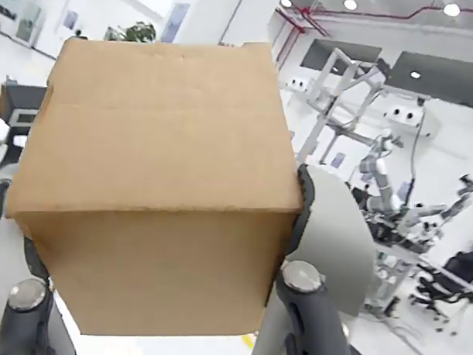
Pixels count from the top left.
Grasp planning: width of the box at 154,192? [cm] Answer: 7.8 cm
